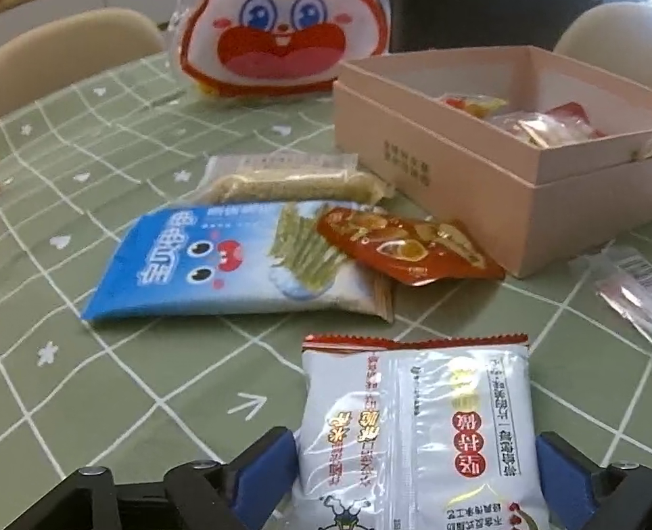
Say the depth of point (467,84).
15.7 inches
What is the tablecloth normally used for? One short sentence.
It covers and protects a table.
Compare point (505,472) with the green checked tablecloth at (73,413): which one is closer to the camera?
point (505,472)
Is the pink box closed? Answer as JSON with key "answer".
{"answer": "no"}
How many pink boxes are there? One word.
One
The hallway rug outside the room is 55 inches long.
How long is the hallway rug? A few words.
55 inches
